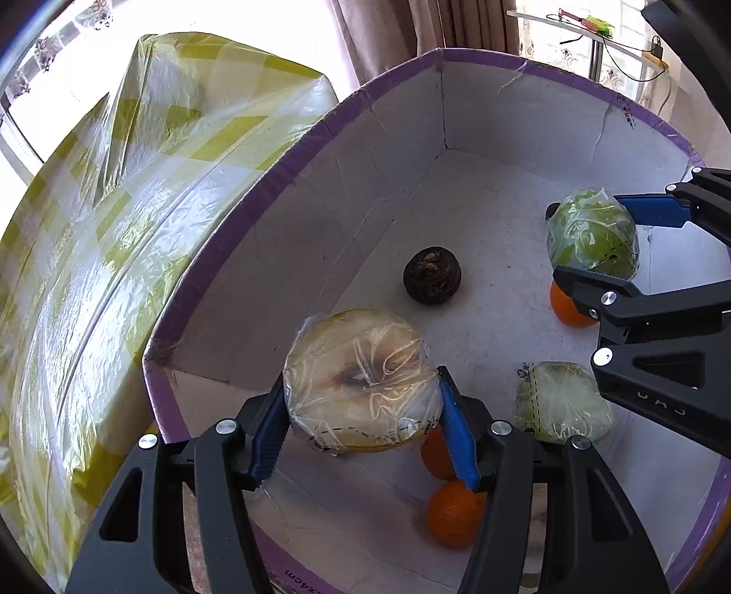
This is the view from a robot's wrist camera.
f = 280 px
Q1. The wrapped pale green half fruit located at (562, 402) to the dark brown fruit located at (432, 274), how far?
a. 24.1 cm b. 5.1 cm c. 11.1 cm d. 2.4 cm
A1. c

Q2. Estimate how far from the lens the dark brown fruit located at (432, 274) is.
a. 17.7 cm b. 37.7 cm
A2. a

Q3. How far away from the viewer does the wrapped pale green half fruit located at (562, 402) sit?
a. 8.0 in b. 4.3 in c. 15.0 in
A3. b

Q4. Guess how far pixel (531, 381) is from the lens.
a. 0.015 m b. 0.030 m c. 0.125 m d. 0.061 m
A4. c

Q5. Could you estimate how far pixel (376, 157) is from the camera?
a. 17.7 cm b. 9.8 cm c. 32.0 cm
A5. a

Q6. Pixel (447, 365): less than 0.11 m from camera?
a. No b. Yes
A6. a

